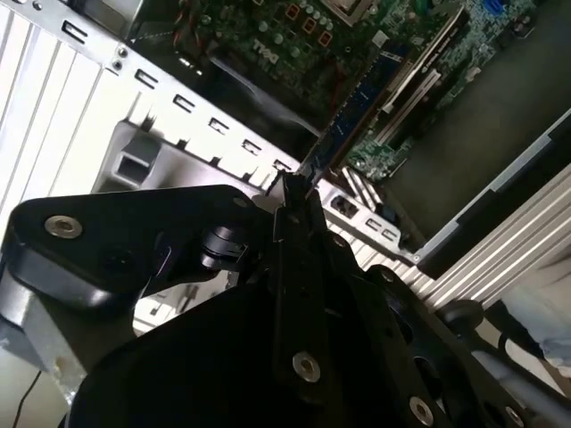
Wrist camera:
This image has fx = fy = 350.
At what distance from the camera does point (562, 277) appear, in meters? 0.758 m
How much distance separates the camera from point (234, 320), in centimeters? 7.5 cm
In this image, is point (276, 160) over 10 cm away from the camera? Yes
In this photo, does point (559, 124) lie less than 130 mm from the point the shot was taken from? No
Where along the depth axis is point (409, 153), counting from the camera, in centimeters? 38.0 cm
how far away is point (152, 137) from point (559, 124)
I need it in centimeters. 34.6 cm
